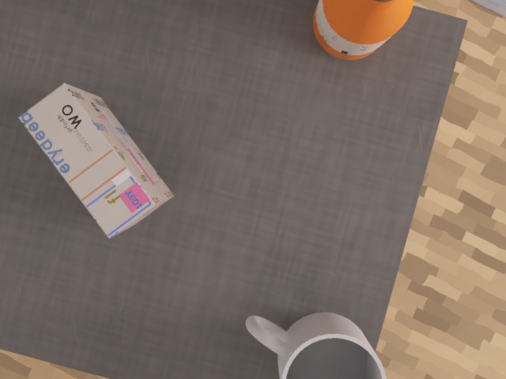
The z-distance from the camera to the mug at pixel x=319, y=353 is 0.86m.
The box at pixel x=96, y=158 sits 0.69m from the camera.
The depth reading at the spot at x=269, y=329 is 0.83m.
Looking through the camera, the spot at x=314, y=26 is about 0.84m away.
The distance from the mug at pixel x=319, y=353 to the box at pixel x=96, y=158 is 0.27m.
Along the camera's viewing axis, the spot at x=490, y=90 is 0.85m out.
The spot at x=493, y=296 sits 0.86m from the camera.
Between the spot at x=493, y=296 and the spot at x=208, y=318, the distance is 0.23m.
